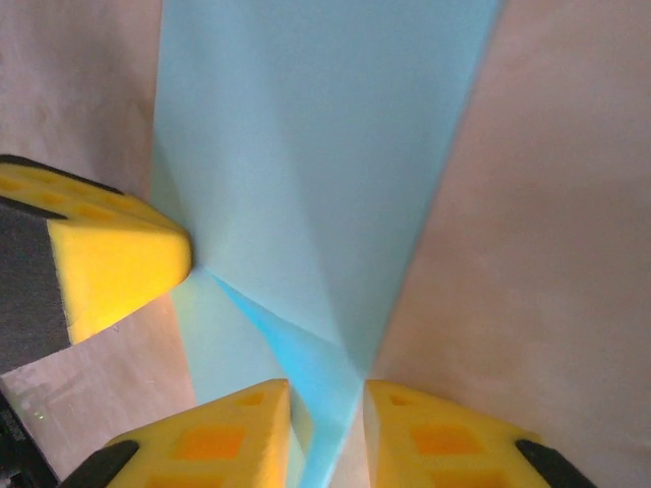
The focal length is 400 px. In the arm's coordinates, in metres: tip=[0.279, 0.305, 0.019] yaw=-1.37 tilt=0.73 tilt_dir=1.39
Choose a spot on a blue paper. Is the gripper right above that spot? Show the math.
Blue paper: at (308, 114)
Spot straight below the gripper: (350, 384)
Error right in the image ~ -0.011 m
Error up in the image ~ 0.065 m
Image right, in the arm's axes = (cos(yaw), sin(yaw)) = (cos(-1.37), sin(-1.37)) = (0.199, -0.980)
Image up, in the arm's axes = (-sin(yaw), cos(yaw)) = (0.980, 0.199)
Move = error right * image right + error up * image up = -0.011 * (0.199, -0.980) + 0.065 * (0.980, 0.199) = (0.062, 0.024) m
Target = tip + move = (0.279, 0.305) + (0.062, 0.024) = (0.341, 0.329) m
Distance to move = sqrt(0.062**2 + 0.024**2) = 0.066 m
Lined up (within 0.02 m)? 0.066 >= 0.02, so no
